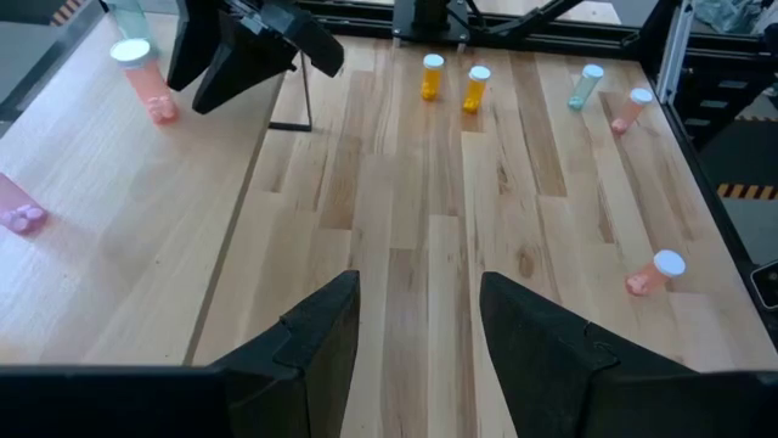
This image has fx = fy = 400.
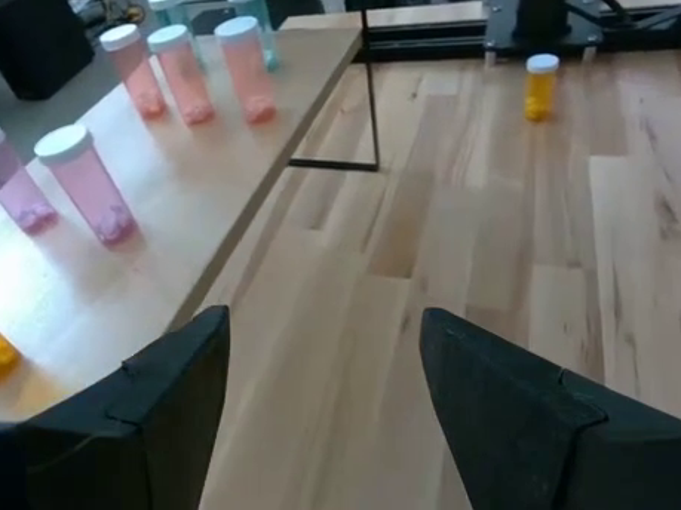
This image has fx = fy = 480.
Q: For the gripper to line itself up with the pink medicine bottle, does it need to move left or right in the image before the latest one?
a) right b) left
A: a)
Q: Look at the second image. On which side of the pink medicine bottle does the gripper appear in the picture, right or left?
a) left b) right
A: b)
